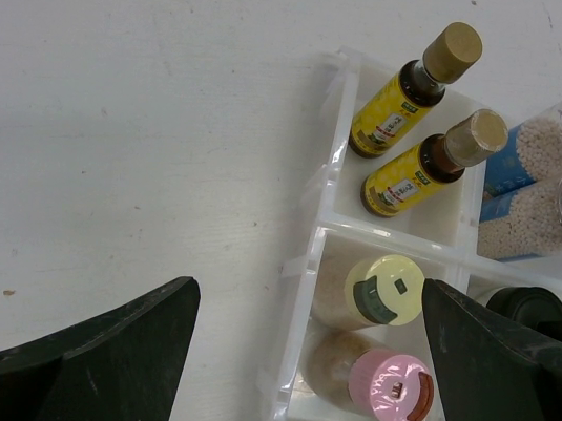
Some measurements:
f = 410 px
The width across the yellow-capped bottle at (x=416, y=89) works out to 3.5 centimeters.
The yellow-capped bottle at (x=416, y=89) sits 28.7 centimeters from the camera.
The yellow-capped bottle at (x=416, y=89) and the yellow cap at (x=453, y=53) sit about 4.1 centimeters from each other.
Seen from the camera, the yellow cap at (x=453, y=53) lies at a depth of 24.9 centimeters.
